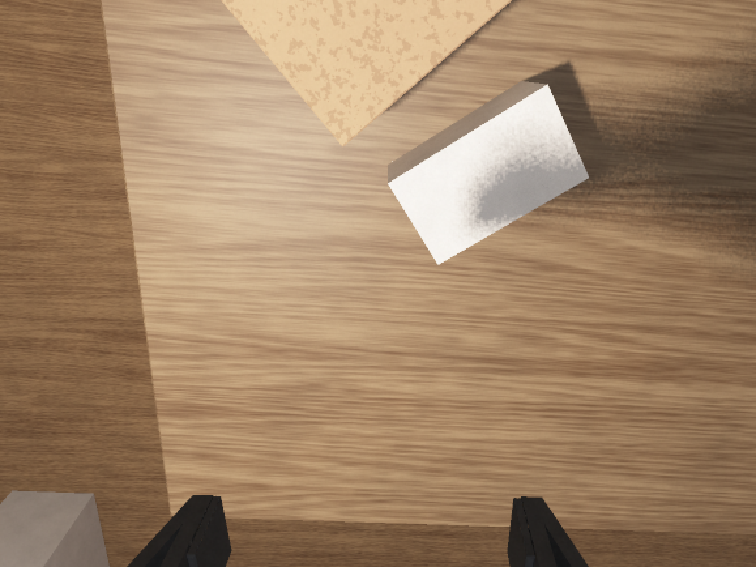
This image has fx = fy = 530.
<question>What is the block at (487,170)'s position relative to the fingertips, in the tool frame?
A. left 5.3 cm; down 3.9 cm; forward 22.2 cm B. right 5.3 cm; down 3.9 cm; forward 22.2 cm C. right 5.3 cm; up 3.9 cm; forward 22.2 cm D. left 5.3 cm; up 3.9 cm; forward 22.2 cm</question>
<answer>C.</answer>
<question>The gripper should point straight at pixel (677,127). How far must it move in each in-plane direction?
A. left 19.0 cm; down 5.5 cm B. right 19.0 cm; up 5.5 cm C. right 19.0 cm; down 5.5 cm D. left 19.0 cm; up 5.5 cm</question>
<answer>B.</answer>
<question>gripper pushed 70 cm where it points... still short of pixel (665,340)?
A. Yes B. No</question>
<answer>B.</answer>
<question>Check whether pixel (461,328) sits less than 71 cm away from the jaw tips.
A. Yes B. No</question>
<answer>A.</answer>
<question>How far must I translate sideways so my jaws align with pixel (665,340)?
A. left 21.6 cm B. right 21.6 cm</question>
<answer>B.</answer>
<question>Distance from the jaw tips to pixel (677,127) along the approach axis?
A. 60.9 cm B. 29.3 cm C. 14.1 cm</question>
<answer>B.</answer>
